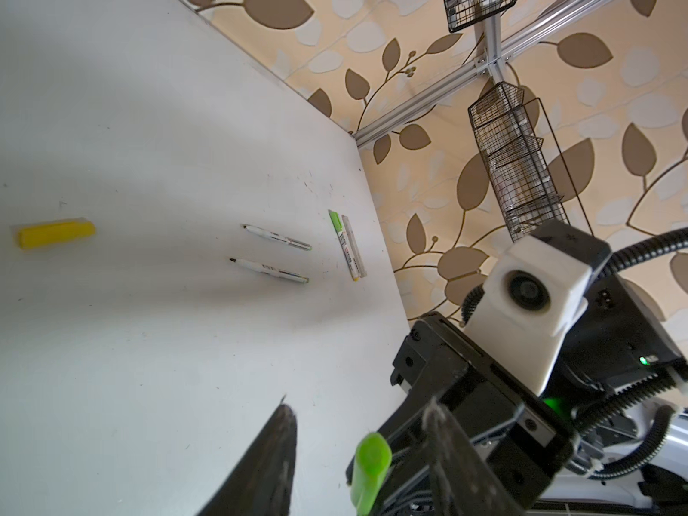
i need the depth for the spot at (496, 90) 67.5 cm
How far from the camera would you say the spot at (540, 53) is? 67.3 cm
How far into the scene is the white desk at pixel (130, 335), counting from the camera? 24.7 cm
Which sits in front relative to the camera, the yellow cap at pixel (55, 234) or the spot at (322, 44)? the yellow cap at pixel (55, 234)
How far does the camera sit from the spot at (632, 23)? 58.6 cm
